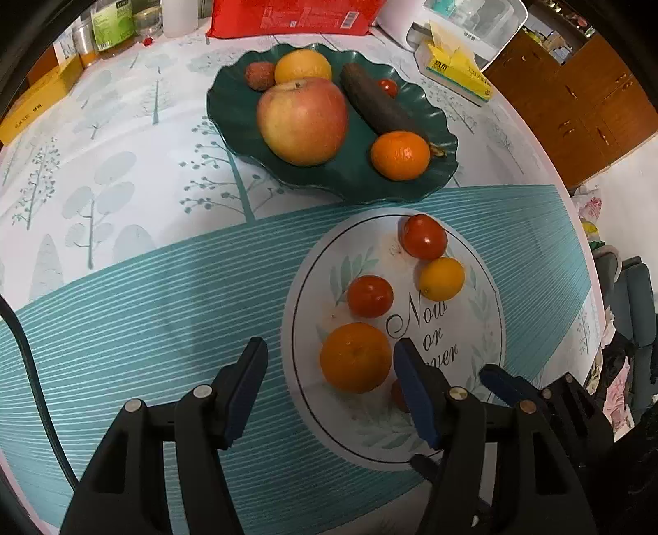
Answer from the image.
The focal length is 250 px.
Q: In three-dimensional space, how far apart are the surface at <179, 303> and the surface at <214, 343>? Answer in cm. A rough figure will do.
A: 3 cm
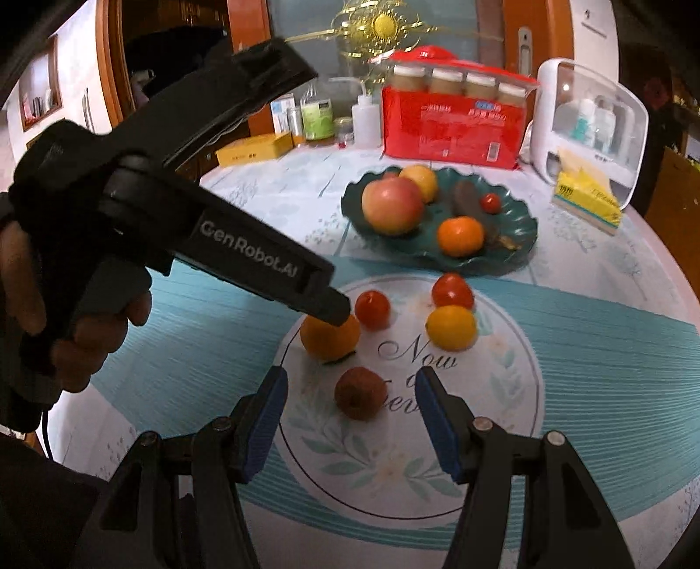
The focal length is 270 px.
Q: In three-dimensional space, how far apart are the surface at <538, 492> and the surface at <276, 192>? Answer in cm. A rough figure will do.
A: 46 cm
